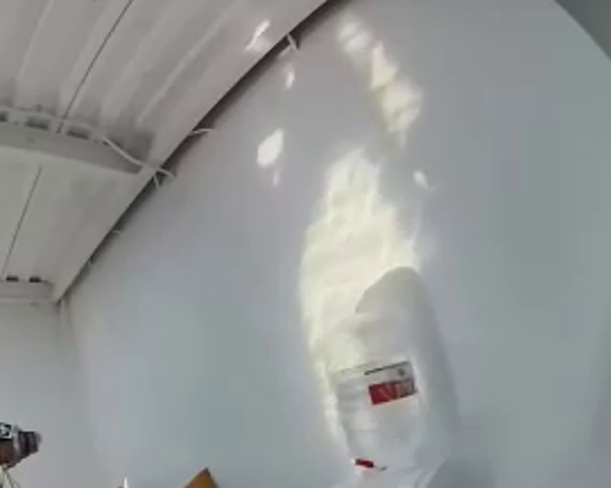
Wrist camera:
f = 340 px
**Point [64, 265] vs point [139, 236], which is nearer the lens?
[A] point [139, 236]
[B] point [64, 265]**
A

**Point [39, 281] vs point [494, 263], which is nearer the lens?
[A] point [39, 281]
[B] point [494, 263]**
B

**Point [211, 75] vs point [123, 213], which is nearer the lens?
[A] point [123, 213]
[B] point [211, 75]**
B

**Say how far point [123, 213] is from point [39, 281].
[A] 1.40 meters
[B] 2.66 meters
[C] 5.05 meters
[D] 0.74 meters**
A

